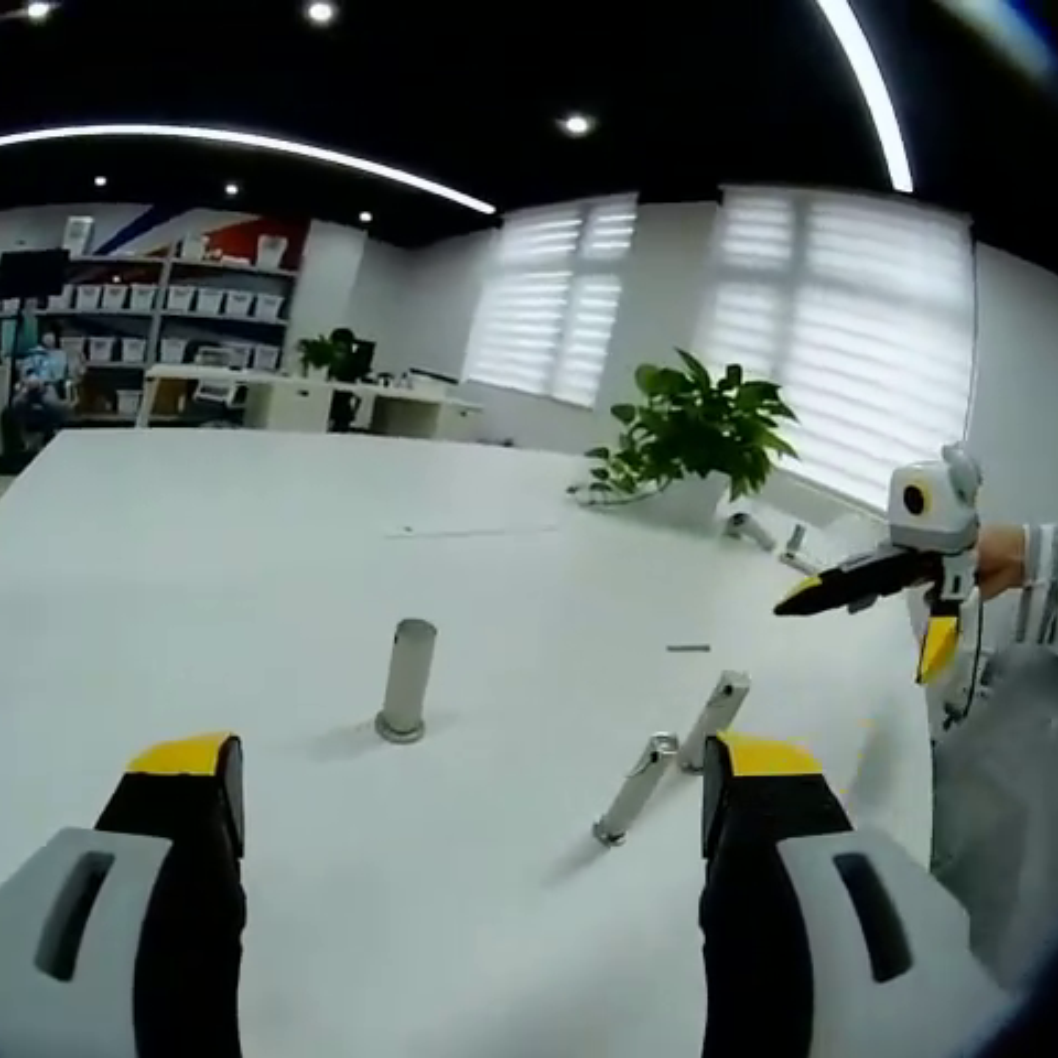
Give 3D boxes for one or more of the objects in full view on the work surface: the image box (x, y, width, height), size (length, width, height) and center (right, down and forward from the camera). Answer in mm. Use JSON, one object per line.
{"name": "silver metal cylinder", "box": [593, 734, 86, 112], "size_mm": [16, 6, 64], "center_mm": [48, 117, 177]}

